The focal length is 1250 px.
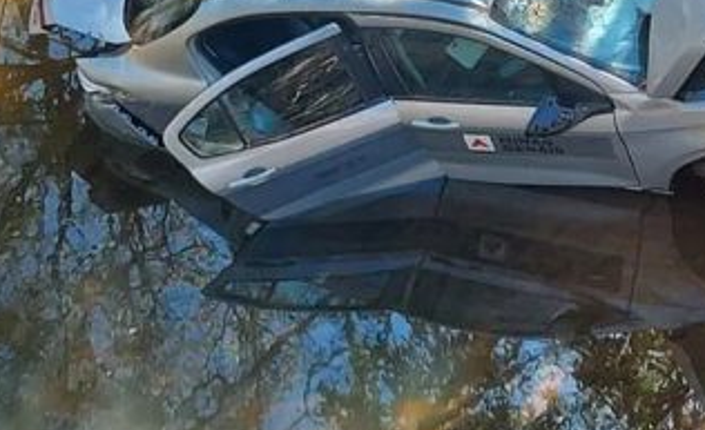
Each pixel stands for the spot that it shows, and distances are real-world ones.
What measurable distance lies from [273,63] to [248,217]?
143 cm

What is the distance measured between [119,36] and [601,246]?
2.66m

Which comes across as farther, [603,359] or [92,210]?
[92,210]

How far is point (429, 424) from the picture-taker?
244 inches

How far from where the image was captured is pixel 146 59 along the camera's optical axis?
635 centimetres

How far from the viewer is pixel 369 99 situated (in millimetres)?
5958

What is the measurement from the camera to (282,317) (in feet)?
22.1

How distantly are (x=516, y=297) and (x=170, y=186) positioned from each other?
2.21 meters

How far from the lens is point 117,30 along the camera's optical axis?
646 cm

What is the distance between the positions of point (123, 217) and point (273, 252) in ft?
3.30

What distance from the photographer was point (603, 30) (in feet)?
17.9

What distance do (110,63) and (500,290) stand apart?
7.55ft

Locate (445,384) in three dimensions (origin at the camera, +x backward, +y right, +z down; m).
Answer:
(-6.29, 0.46, 0.84)

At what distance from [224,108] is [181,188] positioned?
135 cm

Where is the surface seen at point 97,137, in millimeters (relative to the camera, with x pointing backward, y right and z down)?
(-7733, -1524, -475)

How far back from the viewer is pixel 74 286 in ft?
23.6

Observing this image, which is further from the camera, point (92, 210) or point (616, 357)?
point (92, 210)

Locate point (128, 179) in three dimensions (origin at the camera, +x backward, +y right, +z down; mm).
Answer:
(-7499, -1297, -213)

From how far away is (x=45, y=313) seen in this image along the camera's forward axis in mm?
7110

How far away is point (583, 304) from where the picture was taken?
246 inches

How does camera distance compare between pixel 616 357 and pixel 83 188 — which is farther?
pixel 83 188
